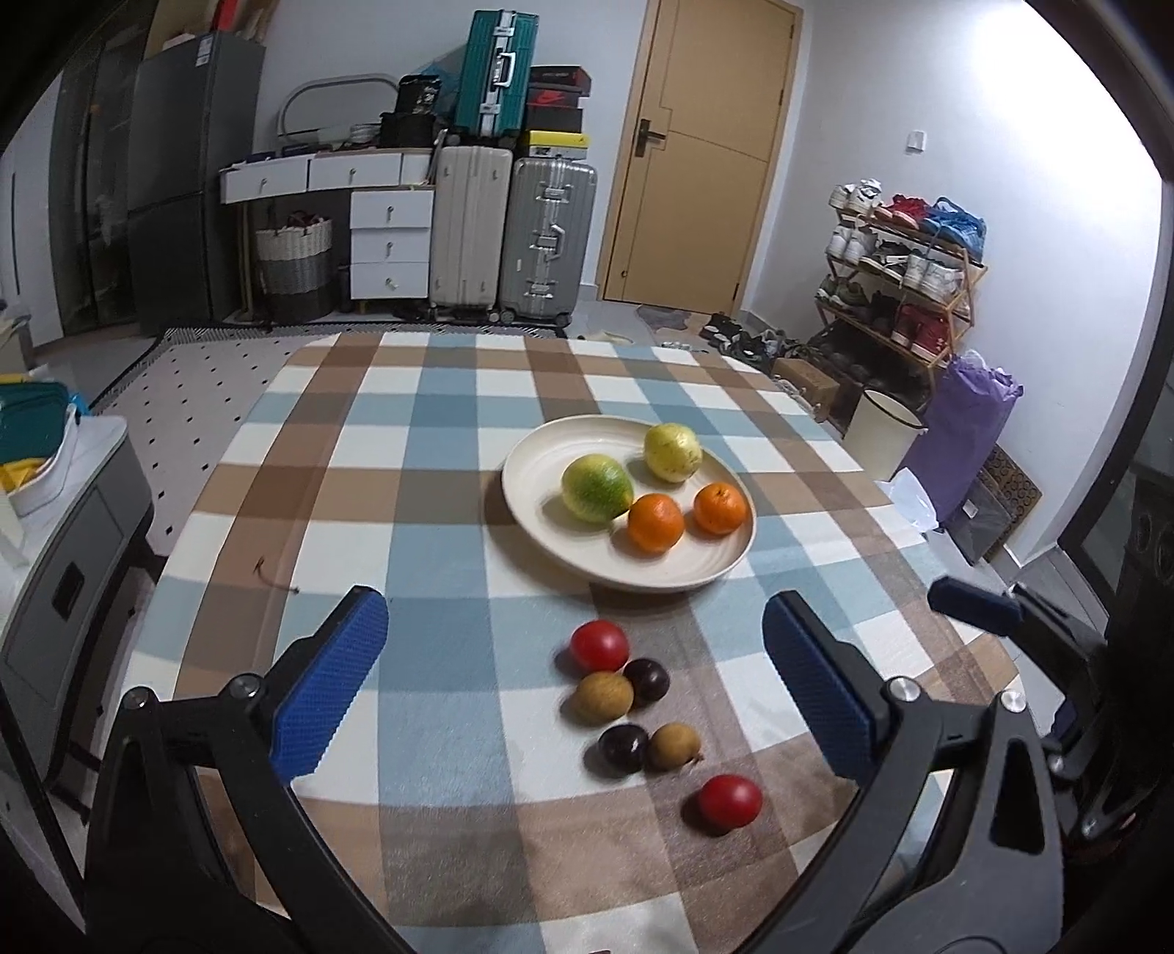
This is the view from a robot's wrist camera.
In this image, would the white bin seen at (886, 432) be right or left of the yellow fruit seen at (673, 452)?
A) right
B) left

A)

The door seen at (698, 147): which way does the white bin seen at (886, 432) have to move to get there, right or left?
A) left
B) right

A)

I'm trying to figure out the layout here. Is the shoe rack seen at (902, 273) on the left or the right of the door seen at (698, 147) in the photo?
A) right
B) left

A)

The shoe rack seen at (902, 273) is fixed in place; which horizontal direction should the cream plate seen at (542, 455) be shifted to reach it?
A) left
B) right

B)

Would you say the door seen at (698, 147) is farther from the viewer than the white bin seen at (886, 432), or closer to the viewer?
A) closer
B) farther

B)

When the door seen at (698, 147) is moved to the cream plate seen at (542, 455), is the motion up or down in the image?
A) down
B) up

A)

